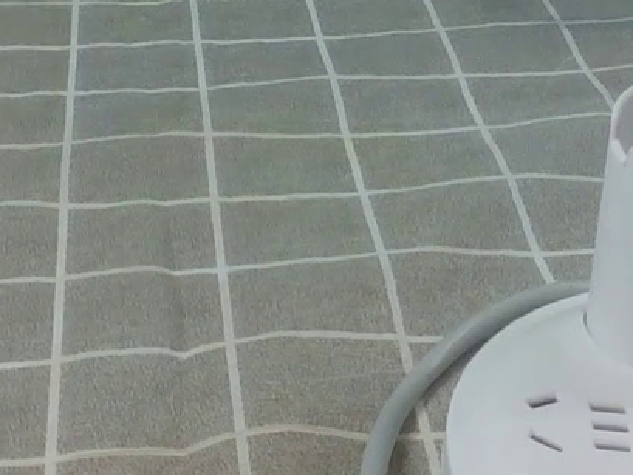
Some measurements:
### How far does the point at (64,181) lie from the point of view of this shot? Round it.
46 centimeters

### In terms of distance to the camera, which is greater: the point at (432,82) or the point at (446,468)?
The point at (432,82)

### What is the depth value of the point at (319,174)? Round it.
46 centimeters

### Depth of the point at (494,78) from the viewer? Round it.
52 centimeters

